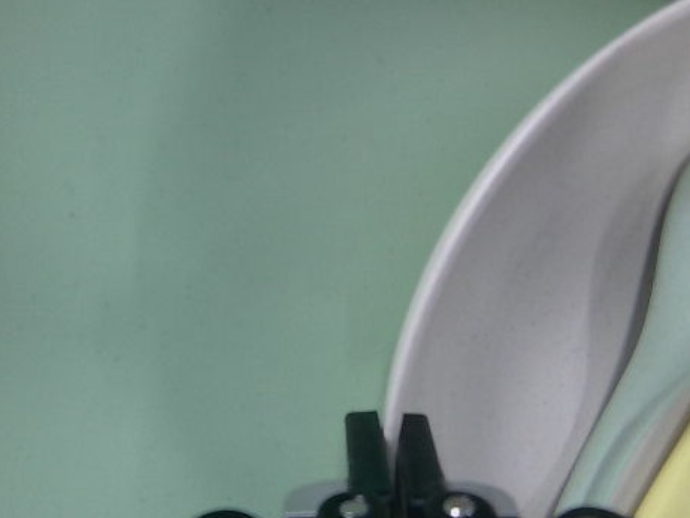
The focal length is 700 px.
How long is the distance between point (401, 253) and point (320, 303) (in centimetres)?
2.3

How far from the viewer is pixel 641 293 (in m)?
0.184

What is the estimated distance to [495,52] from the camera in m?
0.168

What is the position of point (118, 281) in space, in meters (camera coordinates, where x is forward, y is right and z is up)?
(0.150, -0.049, -0.005)

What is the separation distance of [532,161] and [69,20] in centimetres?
9.9

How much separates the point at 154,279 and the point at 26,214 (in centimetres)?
2.9

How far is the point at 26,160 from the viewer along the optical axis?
0.140 m

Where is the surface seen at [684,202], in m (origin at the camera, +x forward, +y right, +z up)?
(0.174, 0.084, 0.014)

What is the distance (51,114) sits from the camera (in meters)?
0.140

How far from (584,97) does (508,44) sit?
0.094 ft

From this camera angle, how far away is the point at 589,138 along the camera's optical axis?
157 millimetres

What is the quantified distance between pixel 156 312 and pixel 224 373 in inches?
0.86

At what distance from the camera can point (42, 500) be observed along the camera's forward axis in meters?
0.154

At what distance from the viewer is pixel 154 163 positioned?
14.7cm

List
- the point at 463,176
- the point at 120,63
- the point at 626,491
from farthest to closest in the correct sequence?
the point at 626,491 → the point at 463,176 → the point at 120,63

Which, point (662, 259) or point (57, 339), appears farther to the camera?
point (662, 259)

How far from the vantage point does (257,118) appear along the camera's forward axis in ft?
0.499

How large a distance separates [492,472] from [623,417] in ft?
0.128

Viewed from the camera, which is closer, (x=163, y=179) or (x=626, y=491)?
(x=163, y=179)

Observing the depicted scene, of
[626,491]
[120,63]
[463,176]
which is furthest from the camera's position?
[626,491]

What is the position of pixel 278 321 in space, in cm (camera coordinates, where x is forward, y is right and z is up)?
(16.3, -1.6, -1.5)

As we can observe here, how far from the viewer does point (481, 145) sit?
17.3 cm
